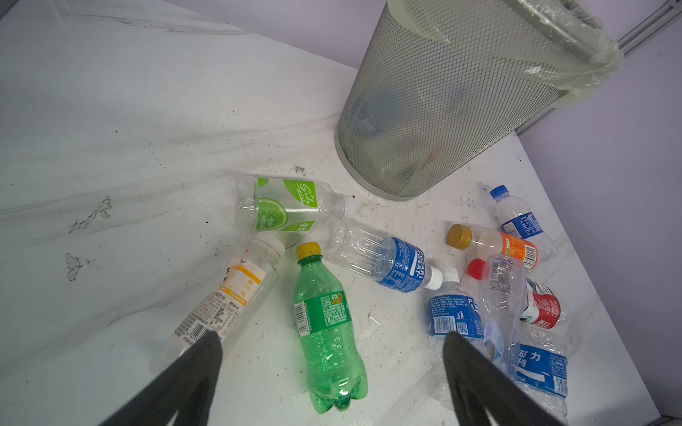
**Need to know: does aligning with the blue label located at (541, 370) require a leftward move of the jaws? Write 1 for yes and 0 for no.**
0

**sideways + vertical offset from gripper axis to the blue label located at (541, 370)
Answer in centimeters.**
Right by 27.9 centimetres, down by 23.7 centimetres

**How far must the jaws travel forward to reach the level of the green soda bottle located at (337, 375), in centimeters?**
7.9 centimetres

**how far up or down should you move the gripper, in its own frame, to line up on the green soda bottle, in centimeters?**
Down by 15.0 centimetres

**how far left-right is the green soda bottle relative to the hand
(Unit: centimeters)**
Right by 0.4 centimetres

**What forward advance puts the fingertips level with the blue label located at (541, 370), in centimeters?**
13.2 centimetres

